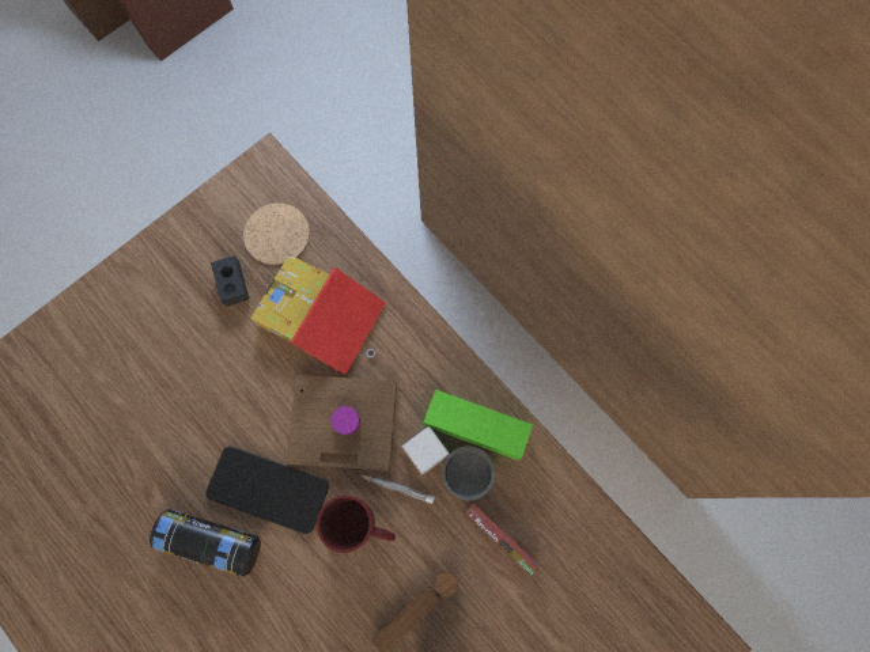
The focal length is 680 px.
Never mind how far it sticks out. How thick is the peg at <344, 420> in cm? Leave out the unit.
3.8
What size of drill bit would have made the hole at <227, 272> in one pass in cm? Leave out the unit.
1.8
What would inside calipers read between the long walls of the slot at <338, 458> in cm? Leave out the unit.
1.3
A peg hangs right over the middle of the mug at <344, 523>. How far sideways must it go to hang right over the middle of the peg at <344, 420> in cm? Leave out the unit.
13.6
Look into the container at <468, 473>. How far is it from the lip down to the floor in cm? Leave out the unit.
2.4
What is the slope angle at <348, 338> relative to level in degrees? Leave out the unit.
39
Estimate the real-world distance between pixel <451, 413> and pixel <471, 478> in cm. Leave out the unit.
9.8
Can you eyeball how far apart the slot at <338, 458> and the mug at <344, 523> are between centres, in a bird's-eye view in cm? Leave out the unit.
8.7
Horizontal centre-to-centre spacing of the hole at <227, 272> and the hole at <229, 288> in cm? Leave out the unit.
2.6
